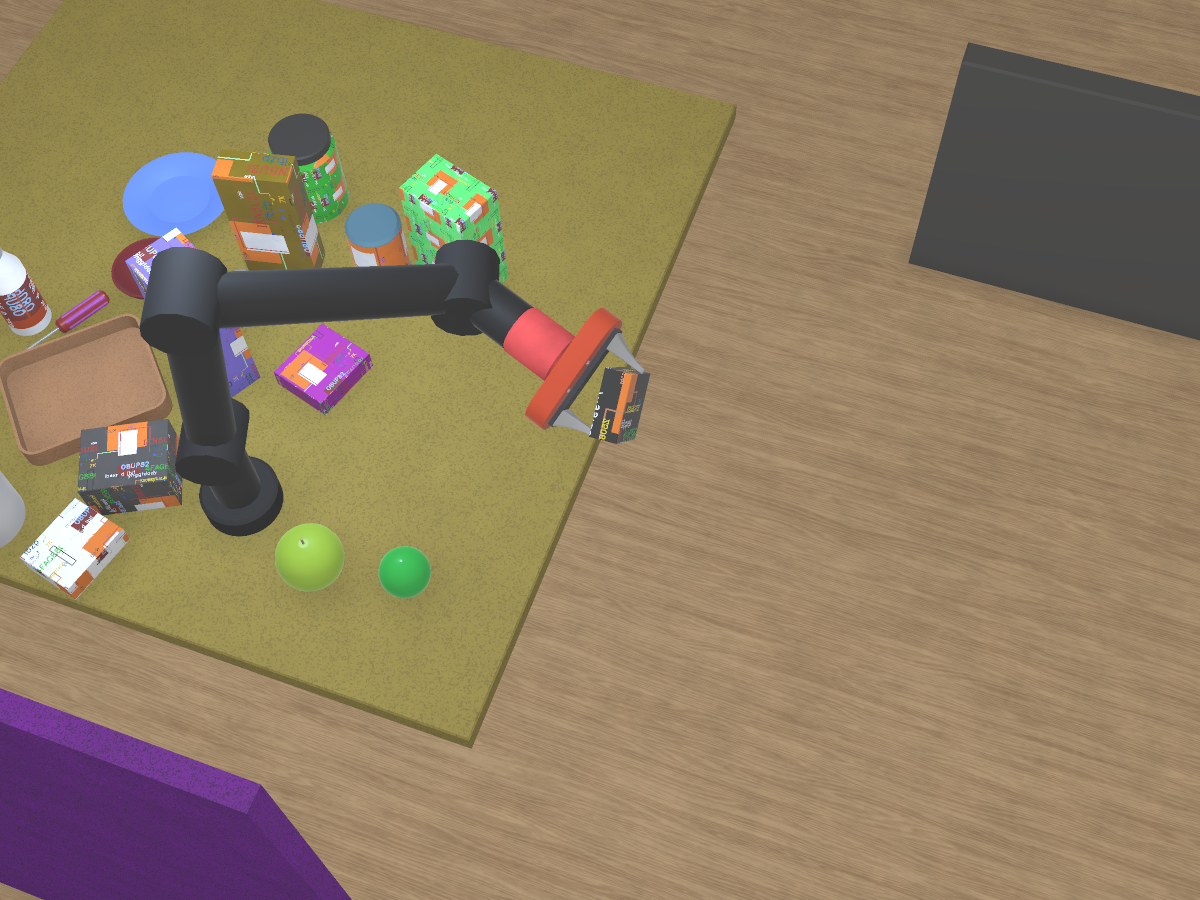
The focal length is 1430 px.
Question: How far from the camera would you say the tray located at (81, 387) is?
Answer: 1.71 m.

Question: How far is the box located at (75, 548) from me, looking through this camera?
Answer: 1.57 m.

Question: Find the distance between the ball located at (404, 572) and the camera.
Answer: 1.52 m.

Question: Determine whether the surface at (276, 787) or the surface at (85, 468) is closer to the camera.
Answer: The surface at (85, 468).

